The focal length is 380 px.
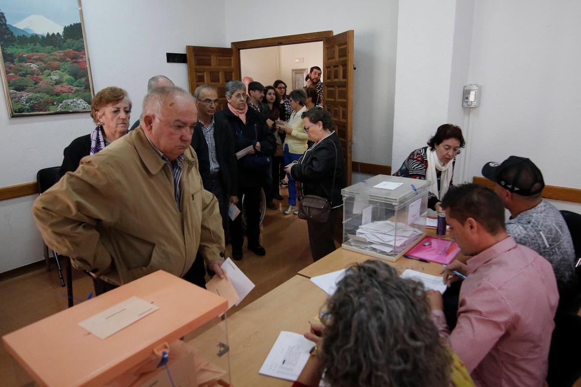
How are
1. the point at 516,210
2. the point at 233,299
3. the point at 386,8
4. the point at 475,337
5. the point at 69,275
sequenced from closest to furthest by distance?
the point at 475,337 < the point at 233,299 < the point at 516,210 < the point at 69,275 < the point at 386,8

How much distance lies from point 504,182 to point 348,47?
2583 millimetres

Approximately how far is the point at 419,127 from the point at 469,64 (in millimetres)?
788

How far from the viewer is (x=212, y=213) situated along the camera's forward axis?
1.84 metres

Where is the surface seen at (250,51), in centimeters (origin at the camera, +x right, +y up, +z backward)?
(-87, 309, -814)

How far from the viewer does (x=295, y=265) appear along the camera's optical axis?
3.67m

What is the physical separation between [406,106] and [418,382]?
3.12 metres

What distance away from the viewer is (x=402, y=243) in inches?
83.7

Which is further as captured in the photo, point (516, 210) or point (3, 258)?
point (3, 258)

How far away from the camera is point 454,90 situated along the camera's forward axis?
3367mm

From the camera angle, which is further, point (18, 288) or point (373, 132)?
point (373, 132)

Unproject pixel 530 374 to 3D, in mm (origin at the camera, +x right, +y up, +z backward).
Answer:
(772, -584, -1211)

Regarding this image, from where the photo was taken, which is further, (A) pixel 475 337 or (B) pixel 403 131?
(B) pixel 403 131

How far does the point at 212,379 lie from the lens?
3.40 ft

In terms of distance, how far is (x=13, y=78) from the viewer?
342 centimetres

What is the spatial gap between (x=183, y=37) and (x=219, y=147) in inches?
101

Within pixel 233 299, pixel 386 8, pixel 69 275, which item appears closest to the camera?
pixel 233 299

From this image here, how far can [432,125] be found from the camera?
3391 mm

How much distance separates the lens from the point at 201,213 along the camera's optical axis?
1.73m

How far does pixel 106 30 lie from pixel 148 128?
340cm

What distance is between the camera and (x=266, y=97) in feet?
18.4

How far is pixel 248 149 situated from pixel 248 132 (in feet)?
0.65

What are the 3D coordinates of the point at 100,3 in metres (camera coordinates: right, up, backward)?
(-2.03, 2.03, -4.01)
